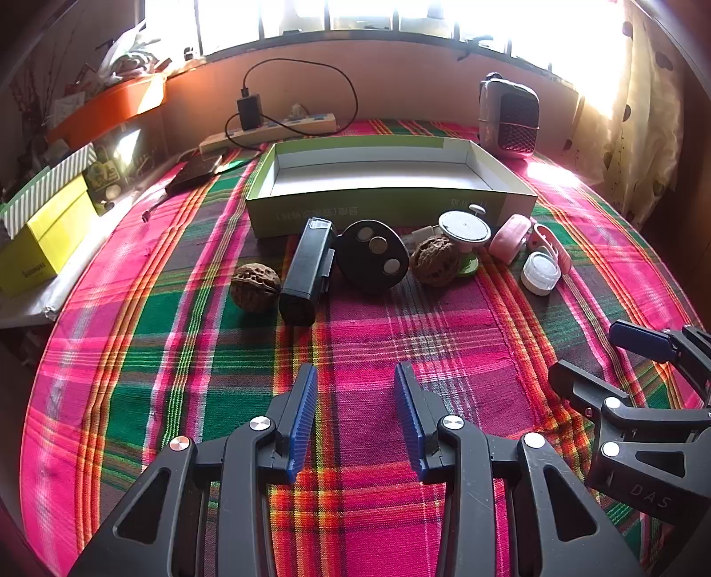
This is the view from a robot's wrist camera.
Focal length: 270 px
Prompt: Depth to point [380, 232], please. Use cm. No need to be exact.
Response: 16cm

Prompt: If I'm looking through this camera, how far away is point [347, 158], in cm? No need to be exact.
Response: 29cm

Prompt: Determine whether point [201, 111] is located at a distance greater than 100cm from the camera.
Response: no

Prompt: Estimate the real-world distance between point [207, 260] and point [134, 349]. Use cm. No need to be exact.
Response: 9cm

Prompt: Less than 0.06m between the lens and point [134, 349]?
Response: no

